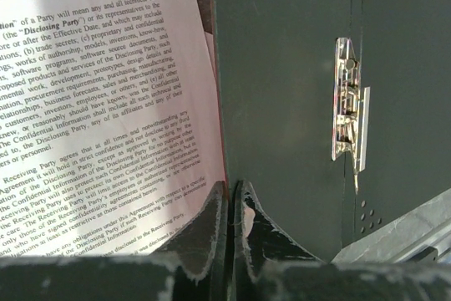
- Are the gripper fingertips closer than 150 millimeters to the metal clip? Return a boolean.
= false
